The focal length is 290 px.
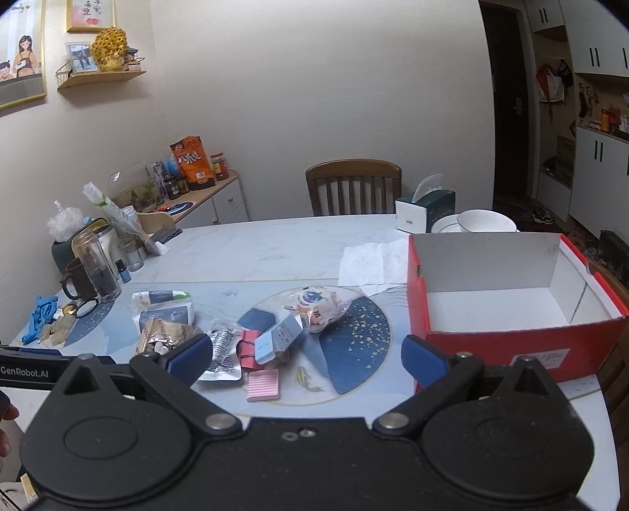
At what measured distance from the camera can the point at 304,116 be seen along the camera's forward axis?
4.012 ft

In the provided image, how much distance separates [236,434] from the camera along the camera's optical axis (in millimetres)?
53

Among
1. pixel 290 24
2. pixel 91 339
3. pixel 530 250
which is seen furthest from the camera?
pixel 290 24

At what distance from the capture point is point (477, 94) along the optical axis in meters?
0.993

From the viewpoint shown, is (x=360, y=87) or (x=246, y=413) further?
(x=360, y=87)

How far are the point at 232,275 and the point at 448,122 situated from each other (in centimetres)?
115.7

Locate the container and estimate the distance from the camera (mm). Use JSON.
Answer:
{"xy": [511, 346], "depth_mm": 227}

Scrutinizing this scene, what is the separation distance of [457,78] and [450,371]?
1.402 meters

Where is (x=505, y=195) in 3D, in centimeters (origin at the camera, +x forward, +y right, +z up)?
(256.1, 211.2, 78.5)

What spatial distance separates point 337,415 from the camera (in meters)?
0.302

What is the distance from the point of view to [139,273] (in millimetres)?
697

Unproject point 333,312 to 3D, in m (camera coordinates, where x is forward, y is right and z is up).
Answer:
(0.412, 0.035, -0.062)

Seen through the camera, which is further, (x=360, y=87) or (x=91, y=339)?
(x=360, y=87)

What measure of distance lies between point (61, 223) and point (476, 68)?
1.692 m

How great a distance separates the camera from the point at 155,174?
1.202m

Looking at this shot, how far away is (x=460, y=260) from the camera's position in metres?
0.415

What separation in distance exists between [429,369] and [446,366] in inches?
0.48

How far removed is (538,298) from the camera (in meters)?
0.383
